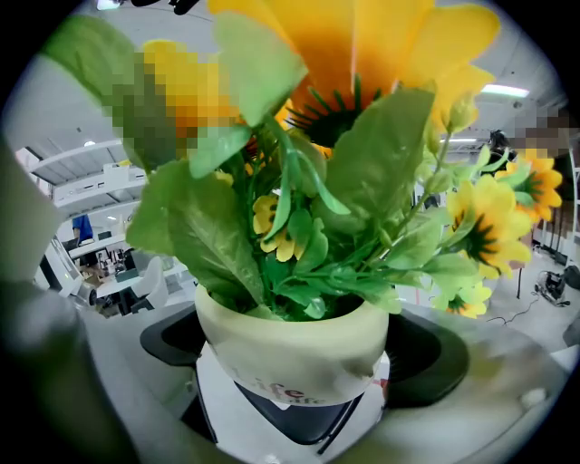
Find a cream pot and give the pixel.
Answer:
[276,340]

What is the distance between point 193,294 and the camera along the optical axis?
1112 mm
